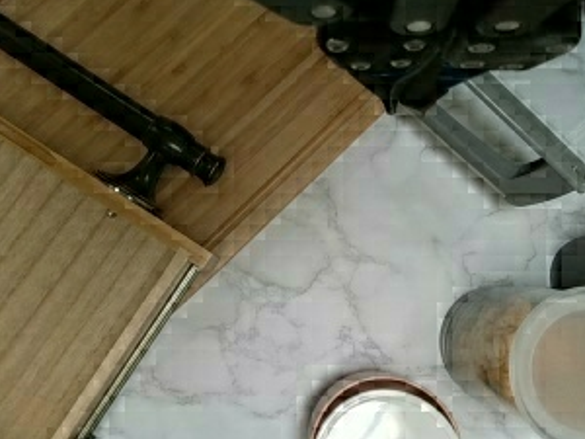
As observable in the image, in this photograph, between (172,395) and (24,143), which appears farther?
(172,395)

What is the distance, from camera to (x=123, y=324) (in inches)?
18.05

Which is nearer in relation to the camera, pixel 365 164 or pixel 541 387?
pixel 541 387

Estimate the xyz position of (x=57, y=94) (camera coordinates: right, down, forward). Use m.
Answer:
(-0.186, -0.099, 0.473)

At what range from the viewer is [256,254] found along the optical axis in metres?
0.497

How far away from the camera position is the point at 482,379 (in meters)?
0.421

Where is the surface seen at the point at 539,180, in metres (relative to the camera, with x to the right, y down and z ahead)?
(0.188, -0.030, 0.464)

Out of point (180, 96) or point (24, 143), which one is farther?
point (180, 96)

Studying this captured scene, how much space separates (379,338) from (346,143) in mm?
164

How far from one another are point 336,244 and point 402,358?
109mm

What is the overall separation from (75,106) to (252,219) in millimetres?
166

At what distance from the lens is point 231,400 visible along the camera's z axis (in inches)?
19.21

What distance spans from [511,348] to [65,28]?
404 millimetres

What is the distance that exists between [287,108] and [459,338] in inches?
8.91

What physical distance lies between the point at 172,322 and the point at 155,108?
0.570 ft

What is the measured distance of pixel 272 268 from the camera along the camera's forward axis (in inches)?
19.59

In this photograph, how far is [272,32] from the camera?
49.2 cm

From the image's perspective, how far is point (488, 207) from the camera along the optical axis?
0.516m

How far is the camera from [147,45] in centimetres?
48.3

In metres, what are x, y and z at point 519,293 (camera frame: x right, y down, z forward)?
(0.158, 0.052, 0.423)

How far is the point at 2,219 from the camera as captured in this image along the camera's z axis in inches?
17.97
